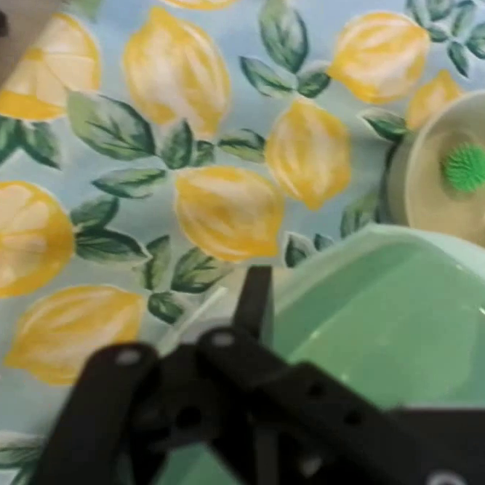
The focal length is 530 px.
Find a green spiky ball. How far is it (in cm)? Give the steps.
Position in the image: (467, 169)
Edge pixels: (449, 151), (483, 185)
Span in pixels = √((483 - 449)² + (185 - 151)²) = 48 px
Real span ≈ 3.9 cm
Depth = focal length · real span / span in pixels = 530 · 3.9 / 48 = 43.1 cm
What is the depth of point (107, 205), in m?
0.350
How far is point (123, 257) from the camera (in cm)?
35.9
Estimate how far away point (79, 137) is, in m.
0.340
